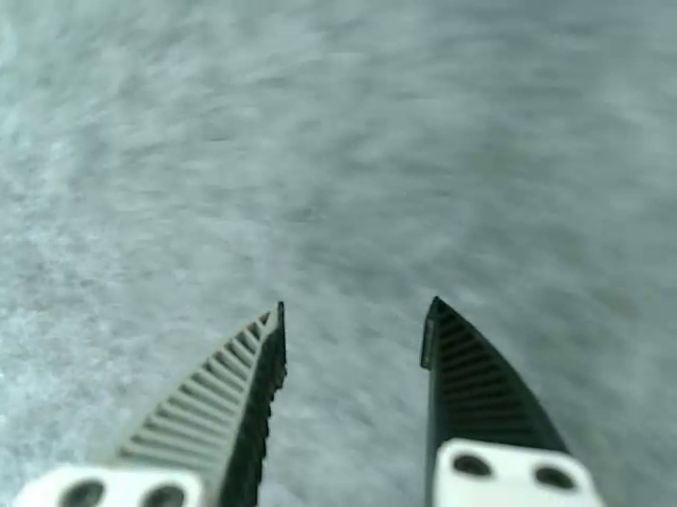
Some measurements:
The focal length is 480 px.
(1) From where this photo was taken, how far away is point [308, 296]? [centimeters] Format: JSON
Solution: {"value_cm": 14.5}
(2) From where this photo was taken, how far away is point [282, 233]? [centimeters] Format: JSON
Solution: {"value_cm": 14.2}
(3) From where this photo was taken, how far away is point [602, 161]? [centimeters] Format: JSON
Solution: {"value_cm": 15.0}
(4) From where this photo was taken, how far away is point [361, 164]? [centimeters] Format: JSON
Solution: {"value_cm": 14.2}
(5) From where this photo was taken, how far away is point [361, 357]? [centimeters] Format: JSON
Solution: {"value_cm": 15.0}
